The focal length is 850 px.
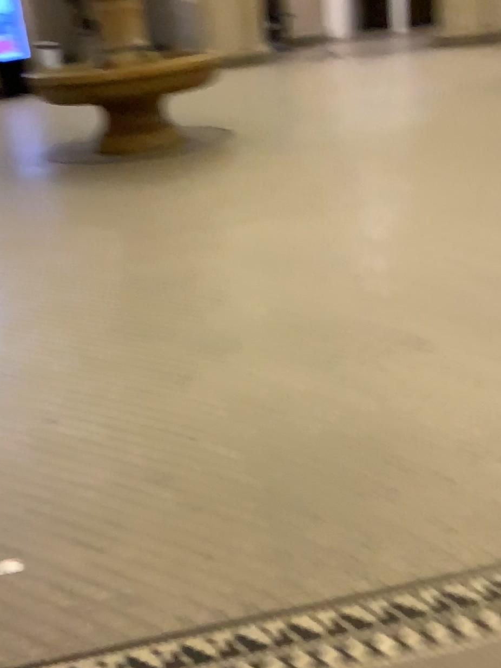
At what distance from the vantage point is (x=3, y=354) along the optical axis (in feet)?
12.3

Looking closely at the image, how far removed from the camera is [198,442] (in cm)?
279

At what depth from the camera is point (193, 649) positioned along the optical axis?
1.87 m

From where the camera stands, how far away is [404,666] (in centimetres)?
177

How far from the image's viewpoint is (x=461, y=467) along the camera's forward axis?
8.19 feet

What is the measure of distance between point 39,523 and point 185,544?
0.47 m

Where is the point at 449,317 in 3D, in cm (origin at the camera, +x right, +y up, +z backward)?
(84, 7, -361)

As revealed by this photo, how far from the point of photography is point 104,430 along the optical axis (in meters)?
2.94

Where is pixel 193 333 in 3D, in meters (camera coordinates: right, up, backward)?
(-0.25, 0.00, -3.72)

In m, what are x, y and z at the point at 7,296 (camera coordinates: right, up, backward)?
(-1.28, 0.19, -4.48)

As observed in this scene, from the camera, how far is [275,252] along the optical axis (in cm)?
475

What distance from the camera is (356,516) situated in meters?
2.32

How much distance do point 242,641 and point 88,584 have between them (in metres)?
0.48

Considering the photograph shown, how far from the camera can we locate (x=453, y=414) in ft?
9.19

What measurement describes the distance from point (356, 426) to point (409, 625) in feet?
3.21
